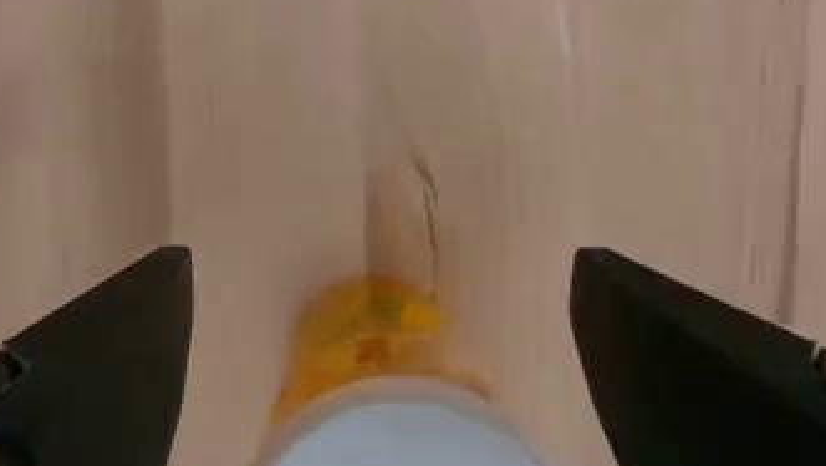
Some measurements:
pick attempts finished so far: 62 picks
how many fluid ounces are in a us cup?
8 fluid ounces

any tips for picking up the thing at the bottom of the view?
center it between the fingers and grip gently

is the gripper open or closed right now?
open

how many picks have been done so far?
62 picks have been done so far.

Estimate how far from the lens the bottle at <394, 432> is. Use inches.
4.2 in

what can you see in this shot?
an orange thing with a round white top, a wooden surface, two black gripper fingers

